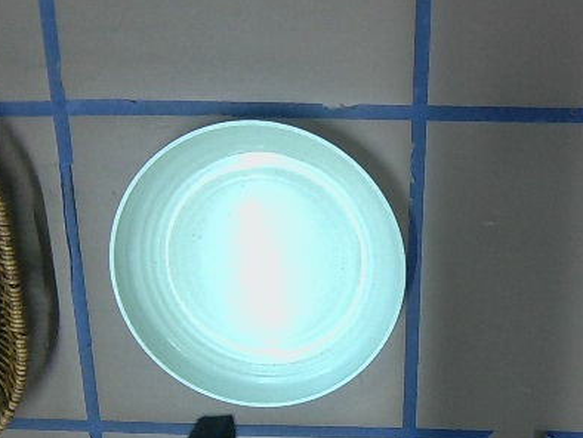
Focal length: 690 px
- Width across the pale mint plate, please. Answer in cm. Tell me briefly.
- Looks like 19.5 cm.
